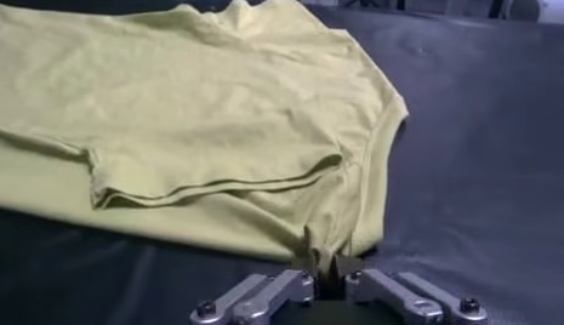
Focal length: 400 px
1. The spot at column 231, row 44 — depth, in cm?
Somewhere near 45.9 cm.
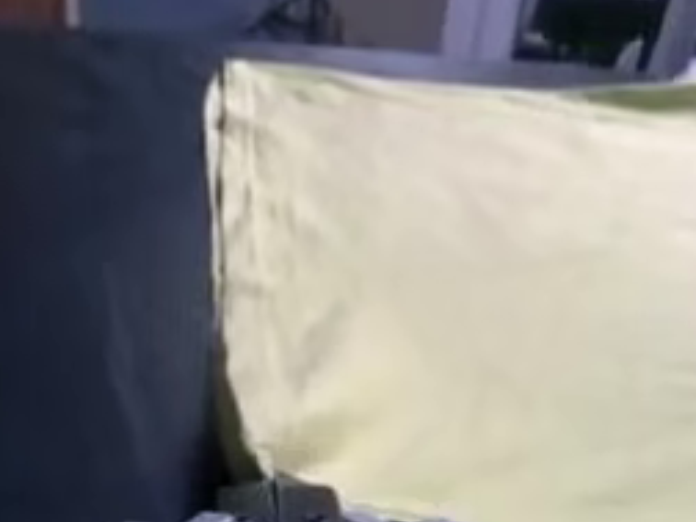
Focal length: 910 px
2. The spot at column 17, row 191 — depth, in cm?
Somewhere near 44.2 cm.
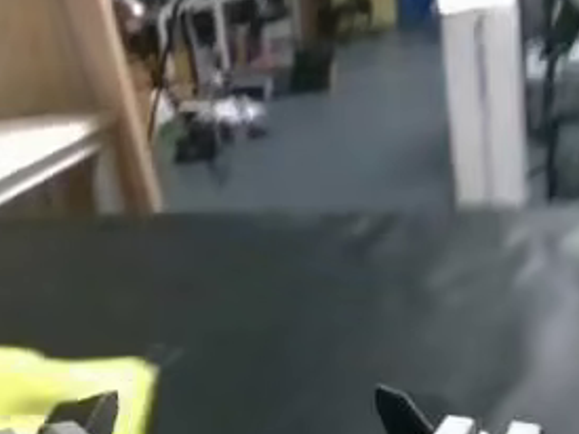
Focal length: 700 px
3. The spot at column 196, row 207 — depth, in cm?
Somewhere near 320.1 cm.
